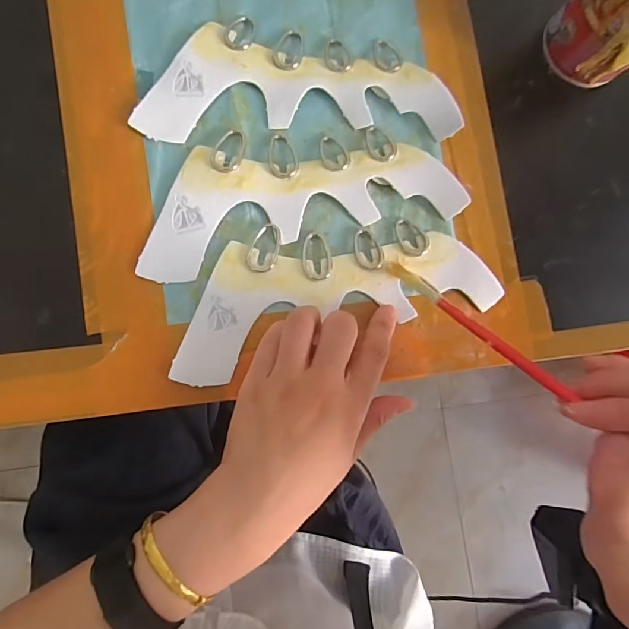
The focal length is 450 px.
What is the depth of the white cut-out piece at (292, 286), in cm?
29.8
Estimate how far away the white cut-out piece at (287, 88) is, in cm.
30.6
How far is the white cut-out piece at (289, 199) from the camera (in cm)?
29.8
